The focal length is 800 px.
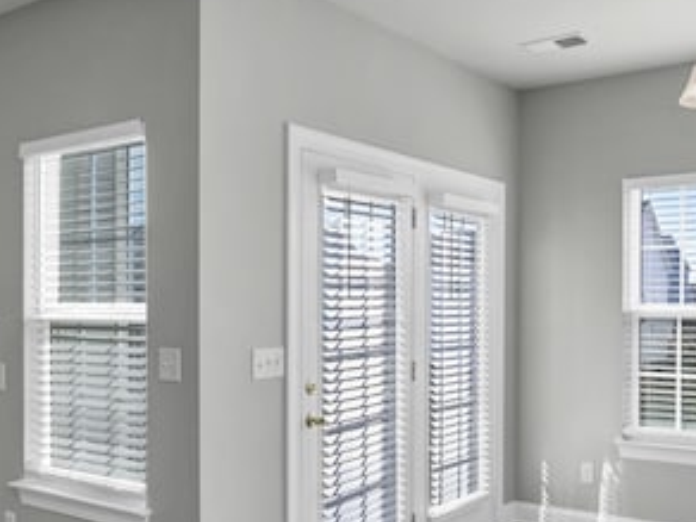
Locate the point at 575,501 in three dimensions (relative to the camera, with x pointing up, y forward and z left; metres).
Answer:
(-1.54, 4.90, -1.45)

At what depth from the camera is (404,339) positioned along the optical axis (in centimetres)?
420

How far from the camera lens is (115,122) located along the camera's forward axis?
3594mm

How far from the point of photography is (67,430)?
382 cm

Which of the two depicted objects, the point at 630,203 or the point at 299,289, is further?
the point at 630,203

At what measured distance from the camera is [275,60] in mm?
3581

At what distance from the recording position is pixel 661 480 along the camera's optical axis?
453cm

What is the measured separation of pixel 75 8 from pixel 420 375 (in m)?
2.40

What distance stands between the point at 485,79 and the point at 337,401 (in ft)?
7.77

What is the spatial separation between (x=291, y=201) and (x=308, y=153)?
10.1 inches

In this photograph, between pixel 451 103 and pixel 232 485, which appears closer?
pixel 232 485

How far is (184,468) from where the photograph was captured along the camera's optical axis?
3202mm

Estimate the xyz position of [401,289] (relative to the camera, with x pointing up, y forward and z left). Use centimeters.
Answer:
(-15, 419, -29)

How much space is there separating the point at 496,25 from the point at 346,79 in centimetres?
86

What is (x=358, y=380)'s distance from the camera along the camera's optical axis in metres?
3.91

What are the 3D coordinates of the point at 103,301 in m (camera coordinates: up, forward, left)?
(-0.19, 3.71, 1.06)

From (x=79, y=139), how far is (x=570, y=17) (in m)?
2.38

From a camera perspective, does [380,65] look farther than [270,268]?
Yes

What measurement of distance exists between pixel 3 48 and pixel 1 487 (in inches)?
83.4

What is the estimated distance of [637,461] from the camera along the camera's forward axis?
4643mm

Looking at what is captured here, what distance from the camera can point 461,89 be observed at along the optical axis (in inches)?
189
